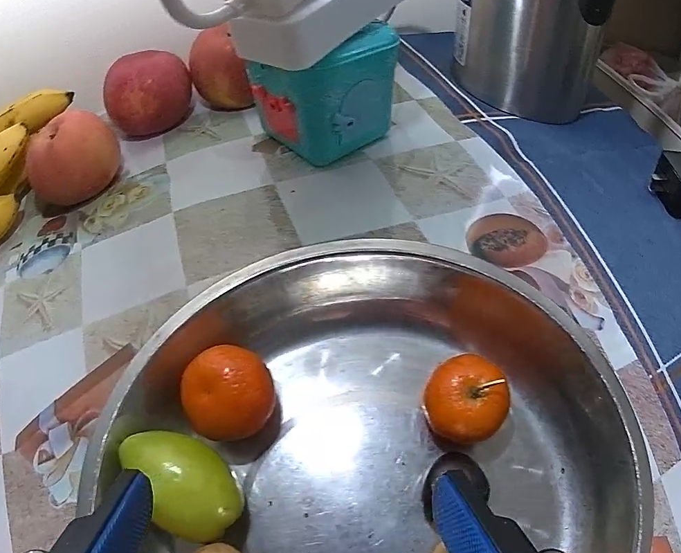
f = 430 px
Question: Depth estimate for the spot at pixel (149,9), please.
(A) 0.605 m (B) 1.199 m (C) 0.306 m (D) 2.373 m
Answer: C

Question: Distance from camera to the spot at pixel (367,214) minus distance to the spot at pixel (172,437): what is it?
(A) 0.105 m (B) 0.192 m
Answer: A

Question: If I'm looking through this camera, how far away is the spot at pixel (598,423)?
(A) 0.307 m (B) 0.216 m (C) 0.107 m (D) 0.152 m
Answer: D

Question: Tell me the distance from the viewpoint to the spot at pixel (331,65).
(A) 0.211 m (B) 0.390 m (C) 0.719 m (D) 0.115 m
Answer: A

